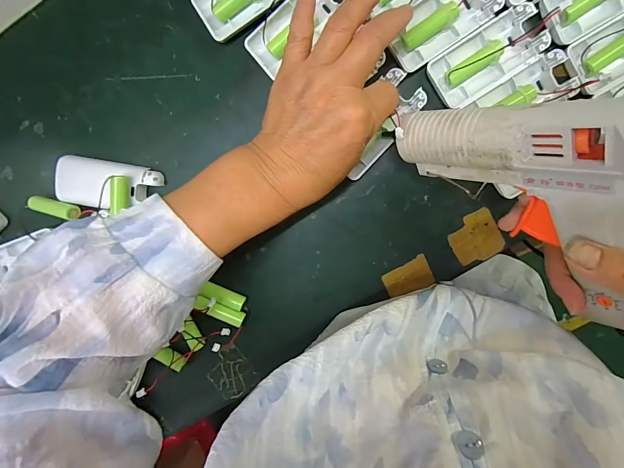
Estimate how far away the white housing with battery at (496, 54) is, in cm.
28.0
